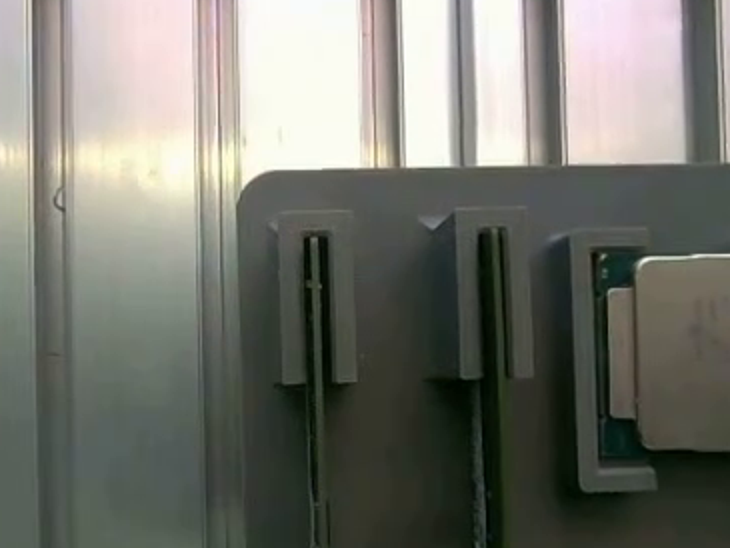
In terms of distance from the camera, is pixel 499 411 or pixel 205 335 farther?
pixel 205 335

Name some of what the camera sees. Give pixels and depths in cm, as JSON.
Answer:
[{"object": "ram", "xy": [315, 471], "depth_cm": 16.3}, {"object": "twin green stick", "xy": [485, 471], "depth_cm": 17.0}, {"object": "processor chip", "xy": [711, 351], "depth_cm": 17.8}]

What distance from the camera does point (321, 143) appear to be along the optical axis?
0.194 meters

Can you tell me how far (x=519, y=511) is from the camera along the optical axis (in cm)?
18.1

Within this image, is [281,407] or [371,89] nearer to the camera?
[281,407]

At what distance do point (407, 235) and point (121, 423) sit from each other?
8.1cm

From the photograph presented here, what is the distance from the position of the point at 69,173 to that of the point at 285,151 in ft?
0.172

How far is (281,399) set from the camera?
179 mm

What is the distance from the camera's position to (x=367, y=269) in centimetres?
18.5

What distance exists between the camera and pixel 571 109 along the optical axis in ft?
0.666

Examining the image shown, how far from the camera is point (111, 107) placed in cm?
18.9

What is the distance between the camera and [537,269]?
0.618 ft

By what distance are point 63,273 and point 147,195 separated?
0.027 meters

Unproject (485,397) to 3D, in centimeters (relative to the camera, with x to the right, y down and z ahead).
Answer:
(2.5, 2.6, 16.8)

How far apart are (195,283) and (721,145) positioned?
0.134 meters

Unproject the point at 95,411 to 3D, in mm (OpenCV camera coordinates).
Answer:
(-64, 32, 179)

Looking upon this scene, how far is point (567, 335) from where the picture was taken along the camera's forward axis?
0.182 m
